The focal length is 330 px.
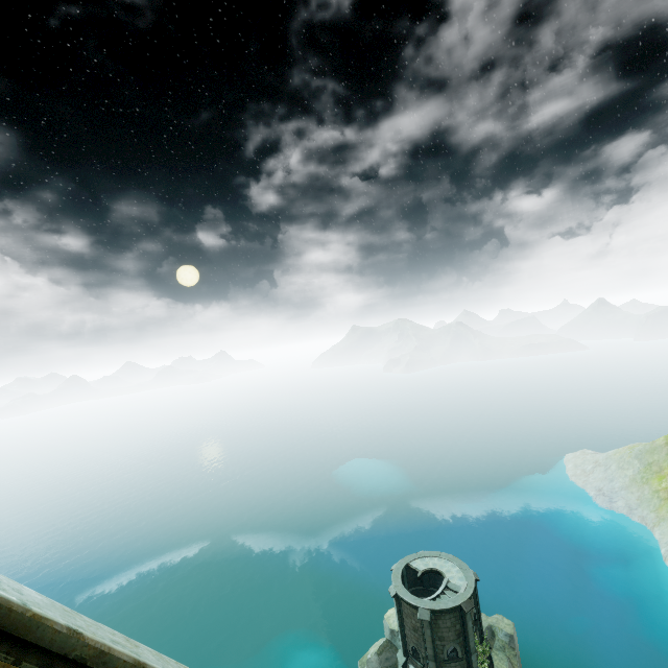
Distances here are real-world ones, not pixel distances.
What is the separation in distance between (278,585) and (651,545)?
2462 inches

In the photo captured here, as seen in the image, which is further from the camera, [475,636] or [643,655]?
[643,655]

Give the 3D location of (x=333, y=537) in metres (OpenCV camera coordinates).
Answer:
(-0.12, 47.33, 77.88)

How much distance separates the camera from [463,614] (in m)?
25.5

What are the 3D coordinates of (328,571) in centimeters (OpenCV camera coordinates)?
(-116, 4785, 6731)

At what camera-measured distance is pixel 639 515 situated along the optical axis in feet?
181

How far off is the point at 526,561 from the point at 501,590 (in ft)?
26.2

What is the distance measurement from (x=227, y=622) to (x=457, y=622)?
48.7 m

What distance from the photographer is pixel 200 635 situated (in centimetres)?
5531

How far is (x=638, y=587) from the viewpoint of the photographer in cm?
4581

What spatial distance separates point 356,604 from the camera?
2269 inches

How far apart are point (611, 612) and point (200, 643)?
5977 centimetres

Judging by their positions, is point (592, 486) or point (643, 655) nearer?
point (643, 655)

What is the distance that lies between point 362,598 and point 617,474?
52.8 metres

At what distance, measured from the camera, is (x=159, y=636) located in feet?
195

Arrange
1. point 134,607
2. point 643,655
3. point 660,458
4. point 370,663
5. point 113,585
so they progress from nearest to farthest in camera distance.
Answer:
1. point 370,663
2. point 643,655
3. point 660,458
4. point 134,607
5. point 113,585

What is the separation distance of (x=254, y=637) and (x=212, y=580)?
21066 millimetres

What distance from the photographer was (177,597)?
6544cm

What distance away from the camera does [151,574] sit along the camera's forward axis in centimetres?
7206

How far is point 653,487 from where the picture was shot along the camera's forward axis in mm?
56375

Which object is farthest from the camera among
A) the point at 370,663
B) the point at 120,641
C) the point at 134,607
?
the point at 134,607

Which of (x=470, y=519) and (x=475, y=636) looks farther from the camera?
(x=470, y=519)

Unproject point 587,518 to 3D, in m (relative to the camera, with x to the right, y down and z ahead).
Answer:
(45.04, 32.78, 59.44)
